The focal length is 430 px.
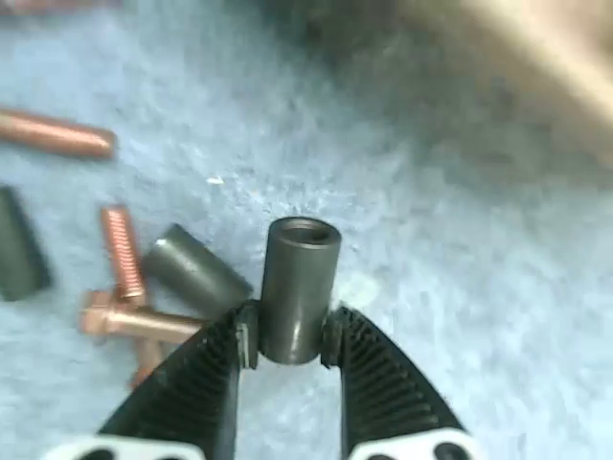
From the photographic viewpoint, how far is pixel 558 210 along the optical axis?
0.141 meters

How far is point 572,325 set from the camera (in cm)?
15.9

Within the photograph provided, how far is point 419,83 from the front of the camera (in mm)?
124

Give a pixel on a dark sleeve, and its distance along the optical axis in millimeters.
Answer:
(298,282), 104 millimeters

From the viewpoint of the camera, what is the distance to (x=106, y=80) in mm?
124

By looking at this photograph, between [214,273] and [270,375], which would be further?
[270,375]

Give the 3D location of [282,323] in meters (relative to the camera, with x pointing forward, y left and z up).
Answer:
(0.110, 0.009, -0.024)

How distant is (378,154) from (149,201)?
0.075 metres

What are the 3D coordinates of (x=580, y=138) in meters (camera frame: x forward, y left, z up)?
(0.131, -0.079, 0.028)

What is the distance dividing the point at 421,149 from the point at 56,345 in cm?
15.1

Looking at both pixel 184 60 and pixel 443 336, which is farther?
pixel 443 336

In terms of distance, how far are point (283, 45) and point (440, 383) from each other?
135mm

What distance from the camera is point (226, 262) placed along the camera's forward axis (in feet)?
0.490

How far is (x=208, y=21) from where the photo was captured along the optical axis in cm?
11.7

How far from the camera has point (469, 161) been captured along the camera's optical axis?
13.4 centimetres

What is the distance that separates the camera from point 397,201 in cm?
14.0

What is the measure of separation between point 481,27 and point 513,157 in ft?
0.131

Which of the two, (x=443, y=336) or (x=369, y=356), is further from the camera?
(x=443, y=336)
